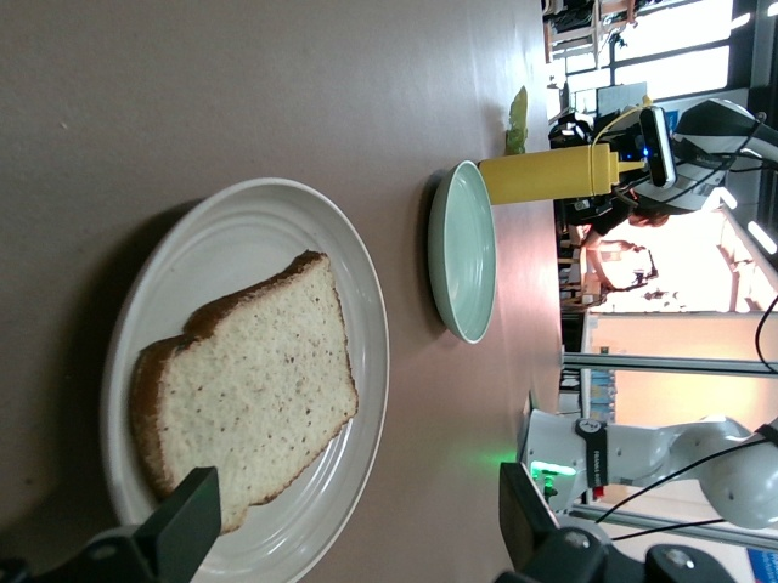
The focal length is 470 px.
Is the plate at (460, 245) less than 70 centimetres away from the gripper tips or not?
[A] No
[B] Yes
[B] Yes
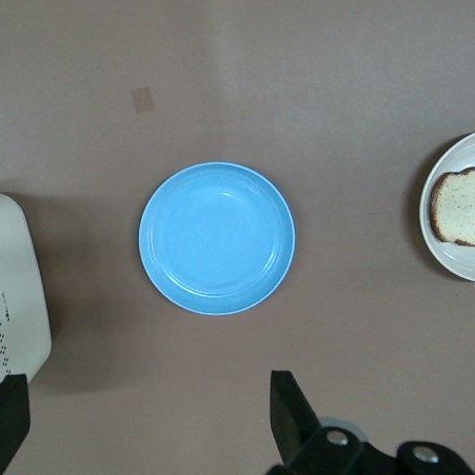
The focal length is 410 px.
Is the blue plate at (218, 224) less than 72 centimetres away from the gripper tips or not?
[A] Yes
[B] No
[A] Yes
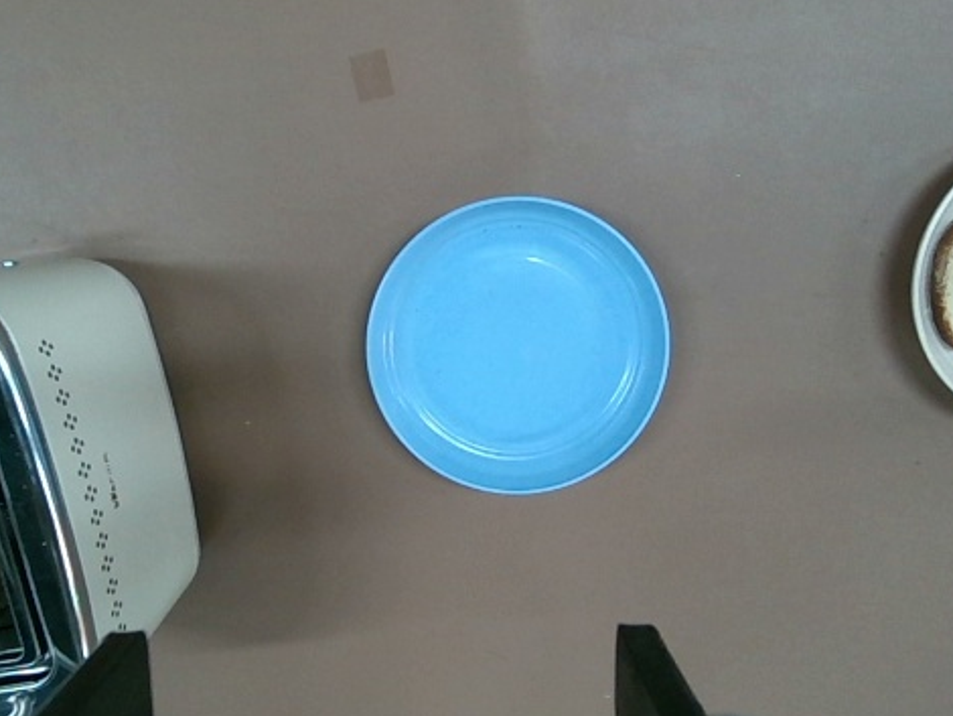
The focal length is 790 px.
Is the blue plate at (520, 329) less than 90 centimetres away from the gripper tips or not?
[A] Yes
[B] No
[A] Yes
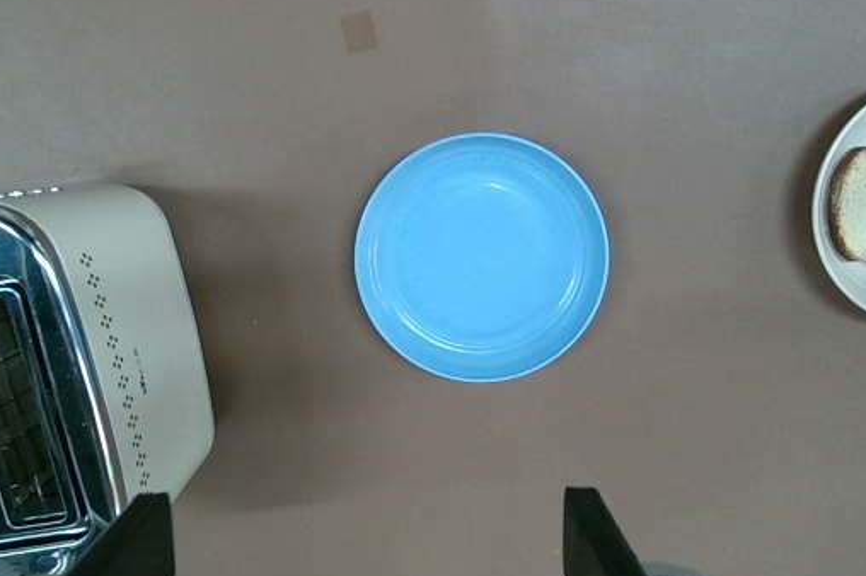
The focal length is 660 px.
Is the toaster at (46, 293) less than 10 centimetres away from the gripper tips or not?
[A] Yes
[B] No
[B] No
